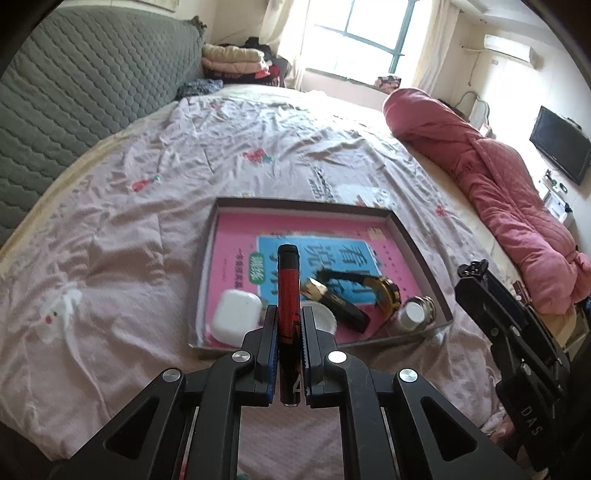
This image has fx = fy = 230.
Which of point (389, 387) and point (111, 209) is at the greater distance from the camera? Reply in plain English. Point (111, 209) is further.
How far is point (319, 59) from where the picture was taken? No need to be exact. Reply in plain English. Its depth is about 2365 millimetres.
camera to point (245, 397) distance pls
No need to be exact. Reply in plain English. Estimated at 66 millimetres.
In three-dimensional space, how far apart are point (469, 174) and point (190, 105)? No need to be exact. Reply in plain English. ~1116 millimetres
Tell me how far into the scene point (393, 228) sits, measured from the camera. No need to be exact. Reply in plain English. Point (393, 228) sits about 370 millimetres away.
